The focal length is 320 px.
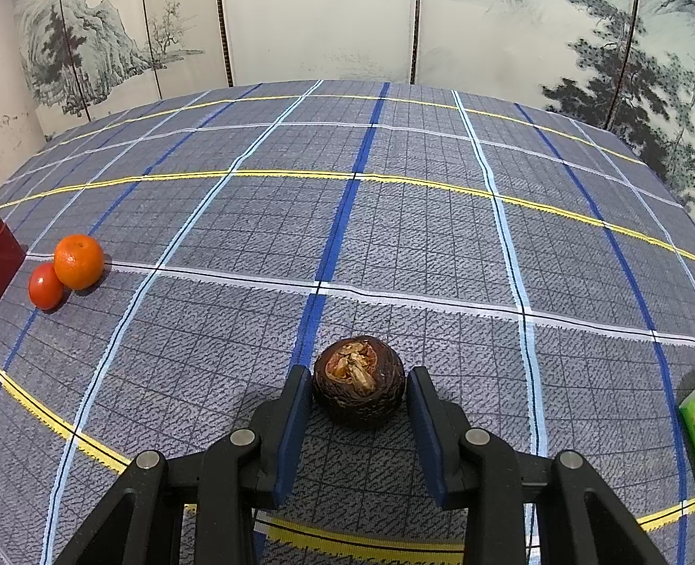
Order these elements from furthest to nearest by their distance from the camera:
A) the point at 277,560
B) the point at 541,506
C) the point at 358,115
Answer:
the point at 358,115 → the point at 277,560 → the point at 541,506

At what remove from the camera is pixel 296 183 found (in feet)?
0.74

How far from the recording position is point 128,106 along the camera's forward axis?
98.4 cm

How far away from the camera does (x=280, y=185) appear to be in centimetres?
22.5

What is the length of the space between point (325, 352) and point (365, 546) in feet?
0.24

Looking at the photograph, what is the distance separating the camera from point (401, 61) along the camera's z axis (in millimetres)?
648

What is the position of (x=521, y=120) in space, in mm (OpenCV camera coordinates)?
(232, -222, 350)

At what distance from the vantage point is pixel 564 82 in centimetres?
50.6

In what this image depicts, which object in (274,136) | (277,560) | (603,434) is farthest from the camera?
(274,136)

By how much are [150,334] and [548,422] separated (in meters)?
0.19

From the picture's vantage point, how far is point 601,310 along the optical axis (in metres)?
0.14

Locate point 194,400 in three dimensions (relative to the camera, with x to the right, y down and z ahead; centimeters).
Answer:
(-6.6, 5.0, 12.1)

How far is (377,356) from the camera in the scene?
110 millimetres

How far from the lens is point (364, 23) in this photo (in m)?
0.59

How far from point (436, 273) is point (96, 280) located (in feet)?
0.69

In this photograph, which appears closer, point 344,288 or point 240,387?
point 240,387

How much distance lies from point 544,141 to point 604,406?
0.32 m

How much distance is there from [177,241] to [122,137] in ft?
1.14

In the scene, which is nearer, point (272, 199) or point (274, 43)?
point (272, 199)

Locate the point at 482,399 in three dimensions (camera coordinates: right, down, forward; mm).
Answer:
(55, 48, 118)

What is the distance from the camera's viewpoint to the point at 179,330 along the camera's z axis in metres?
0.14

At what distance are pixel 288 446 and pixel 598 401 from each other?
139 millimetres

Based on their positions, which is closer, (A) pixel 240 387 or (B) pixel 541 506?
(B) pixel 541 506
